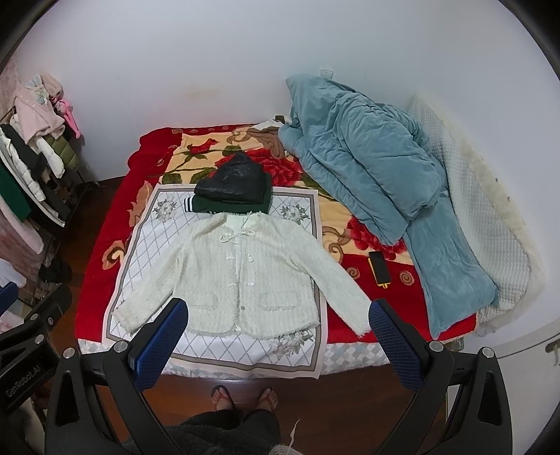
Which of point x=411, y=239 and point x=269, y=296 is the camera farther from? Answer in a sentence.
Point x=411, y=239 lies farther out.
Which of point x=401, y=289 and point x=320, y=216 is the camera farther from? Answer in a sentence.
Point x=320, y=216 lies farther out.
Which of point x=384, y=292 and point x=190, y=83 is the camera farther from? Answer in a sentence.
Point x=190, y=83 lies farther out.
